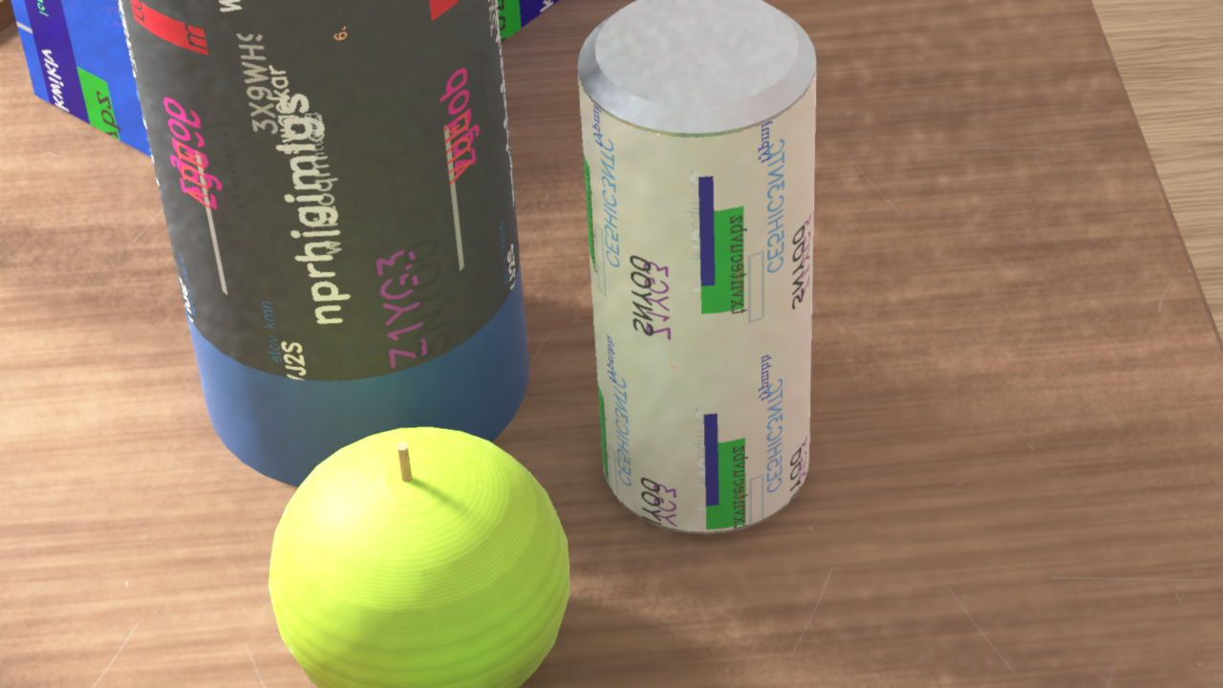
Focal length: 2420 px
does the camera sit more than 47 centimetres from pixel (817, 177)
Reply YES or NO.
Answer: YES
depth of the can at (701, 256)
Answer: 54.2 centimetres
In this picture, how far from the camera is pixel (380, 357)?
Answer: 59.5 centimetres
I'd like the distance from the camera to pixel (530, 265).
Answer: 68.9 centimetres
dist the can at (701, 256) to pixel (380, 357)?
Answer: 9.6 centimetres
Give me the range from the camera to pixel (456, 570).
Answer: 52.8 centimetres
